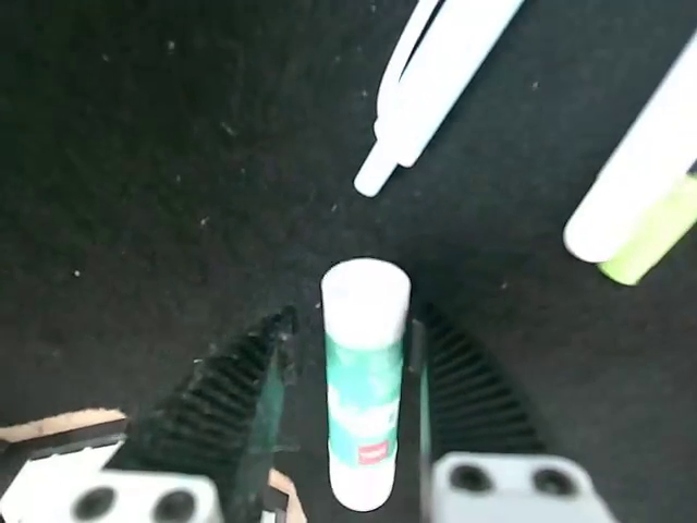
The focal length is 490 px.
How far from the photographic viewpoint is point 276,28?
104mm

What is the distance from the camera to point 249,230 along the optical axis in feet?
0.429

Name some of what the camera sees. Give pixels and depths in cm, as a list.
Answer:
- glue stick (365, 371): 12.9 cm

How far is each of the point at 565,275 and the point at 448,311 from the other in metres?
0.032

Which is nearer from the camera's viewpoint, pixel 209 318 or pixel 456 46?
pixel 456 46

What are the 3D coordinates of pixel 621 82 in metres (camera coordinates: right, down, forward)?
(0.054, -0.037, 0.102)

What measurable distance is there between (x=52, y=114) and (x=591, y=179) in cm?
12.9

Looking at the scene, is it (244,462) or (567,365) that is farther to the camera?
(567,365)

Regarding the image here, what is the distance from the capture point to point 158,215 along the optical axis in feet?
0.431

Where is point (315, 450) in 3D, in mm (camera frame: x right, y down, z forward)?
(-15, 68, 178)

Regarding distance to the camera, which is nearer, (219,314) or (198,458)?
(198,458)

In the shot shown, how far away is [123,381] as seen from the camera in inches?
6.65

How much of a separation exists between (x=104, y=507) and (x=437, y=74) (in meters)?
0.097

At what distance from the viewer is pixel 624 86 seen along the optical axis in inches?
4.01

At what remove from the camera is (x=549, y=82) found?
4.07 inches

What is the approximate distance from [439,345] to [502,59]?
0.207ft

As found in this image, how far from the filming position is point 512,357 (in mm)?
144

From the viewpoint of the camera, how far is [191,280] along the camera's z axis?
0.142 metres
